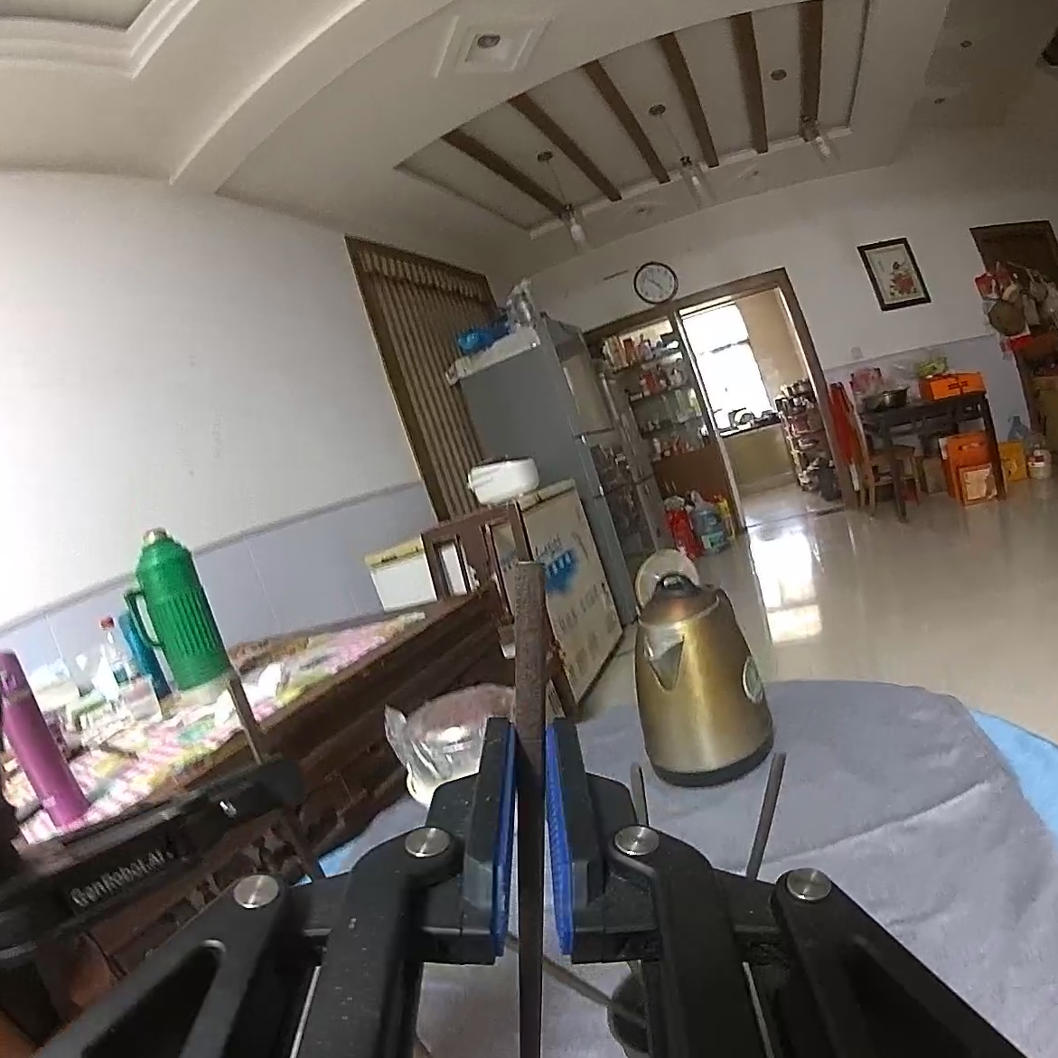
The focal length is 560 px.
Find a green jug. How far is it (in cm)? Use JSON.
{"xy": [180, 623], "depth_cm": 88.0}
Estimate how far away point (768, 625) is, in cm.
241.6
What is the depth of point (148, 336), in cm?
145.3
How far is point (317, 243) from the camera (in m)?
2.283
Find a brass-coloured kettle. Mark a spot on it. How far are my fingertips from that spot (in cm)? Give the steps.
Where the fingertips would meet: at (527, 739), depth ≈ 12.9 cm
Brass-coloured kettle: at (706, 725), depth ≈ 56.1 cm
Forward = object depth − fingertip depth = 56.1 − 12.9 = 43.2 cm
Right of the fingertips ≈ 19.6 cm
Down from the fingertips ≈ 11.2 cm
Distance = √(forward² + right² + down²) = √(43.2² + 19.6² + 11.2²) = 48.7 cm
